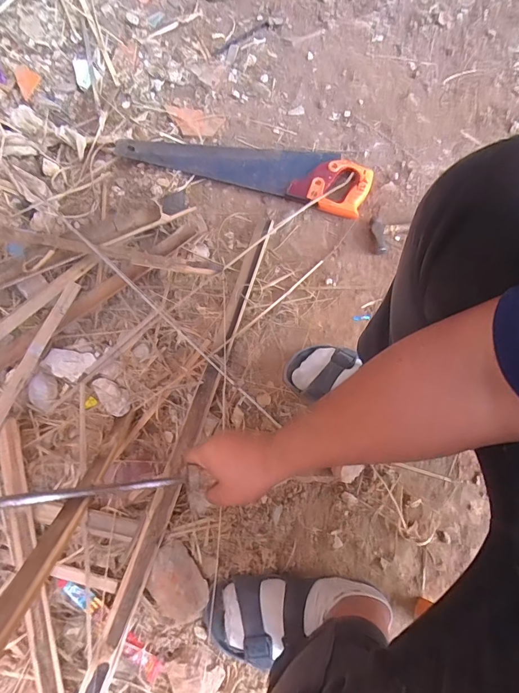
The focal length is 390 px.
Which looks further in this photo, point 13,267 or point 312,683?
point 13,267

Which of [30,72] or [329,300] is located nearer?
[329,300]

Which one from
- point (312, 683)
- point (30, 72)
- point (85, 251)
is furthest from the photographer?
point (30, 72)

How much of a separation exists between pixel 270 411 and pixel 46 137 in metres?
0.766

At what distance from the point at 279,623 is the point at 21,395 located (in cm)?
53.1

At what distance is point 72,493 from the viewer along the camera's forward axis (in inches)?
16.27

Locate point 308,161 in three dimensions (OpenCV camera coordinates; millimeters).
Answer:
(103, -385, 809)

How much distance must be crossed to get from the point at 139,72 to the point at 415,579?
1.195m

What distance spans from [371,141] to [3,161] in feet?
2.559

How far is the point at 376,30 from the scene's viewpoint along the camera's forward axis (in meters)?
1.013

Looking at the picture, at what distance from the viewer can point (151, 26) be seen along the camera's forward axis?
3.326 ft

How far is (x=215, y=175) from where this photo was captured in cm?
80.7

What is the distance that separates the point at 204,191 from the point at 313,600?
753 mm

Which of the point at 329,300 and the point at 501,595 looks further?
the point at 329,300

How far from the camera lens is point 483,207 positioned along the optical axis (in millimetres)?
313

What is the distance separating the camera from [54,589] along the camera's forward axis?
56.5 centimetres

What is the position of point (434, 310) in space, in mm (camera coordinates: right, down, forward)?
(157, -32, 348)

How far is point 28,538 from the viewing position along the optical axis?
1.834ft

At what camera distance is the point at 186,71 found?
92.3 centimetres

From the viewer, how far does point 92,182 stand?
82.9cm

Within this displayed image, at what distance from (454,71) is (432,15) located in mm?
221

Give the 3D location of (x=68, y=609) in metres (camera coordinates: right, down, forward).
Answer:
(-0.277, 0.382, 0.564)

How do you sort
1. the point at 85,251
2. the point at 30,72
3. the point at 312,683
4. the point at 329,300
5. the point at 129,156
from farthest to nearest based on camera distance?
the point at 30,72, the point at 129,156, the point at 329,300, the point at 85,251, the point at 312,683
